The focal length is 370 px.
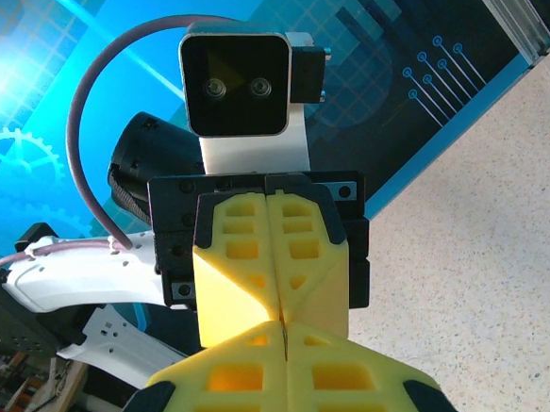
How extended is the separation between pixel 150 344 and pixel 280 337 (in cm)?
48.0

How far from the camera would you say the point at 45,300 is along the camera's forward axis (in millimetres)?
362

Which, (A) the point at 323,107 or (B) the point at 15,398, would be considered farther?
(B) the point at 15,398

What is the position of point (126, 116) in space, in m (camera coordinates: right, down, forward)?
(-0.272, -0.165, 0.680)

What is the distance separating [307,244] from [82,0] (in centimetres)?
67.2

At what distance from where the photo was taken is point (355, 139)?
2.397ft

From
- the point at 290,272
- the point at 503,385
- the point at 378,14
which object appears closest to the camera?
the point at 290,272

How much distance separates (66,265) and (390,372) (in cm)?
35.5

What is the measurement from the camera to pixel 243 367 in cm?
7.2

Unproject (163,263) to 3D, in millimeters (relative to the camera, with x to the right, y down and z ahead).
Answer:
(-52, 27, 172)

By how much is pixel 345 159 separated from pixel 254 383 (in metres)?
0.702

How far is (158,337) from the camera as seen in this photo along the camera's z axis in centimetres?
87.2

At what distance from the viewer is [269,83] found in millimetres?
147

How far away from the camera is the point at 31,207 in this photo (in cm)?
74.1

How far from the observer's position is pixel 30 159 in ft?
2.298

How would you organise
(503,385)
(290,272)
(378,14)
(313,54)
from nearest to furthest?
(290,272) < (313,54) < (503,385) < (378,14)

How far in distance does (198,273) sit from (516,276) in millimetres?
434

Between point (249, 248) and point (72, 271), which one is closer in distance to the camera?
point (249, 248)

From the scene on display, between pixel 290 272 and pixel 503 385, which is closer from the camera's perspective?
pixel 290 272

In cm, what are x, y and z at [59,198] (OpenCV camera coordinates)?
(-42.8, -1.5, 73.8)

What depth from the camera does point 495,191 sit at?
0.516m

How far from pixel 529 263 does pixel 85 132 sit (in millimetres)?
728

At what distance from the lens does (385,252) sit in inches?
24.60
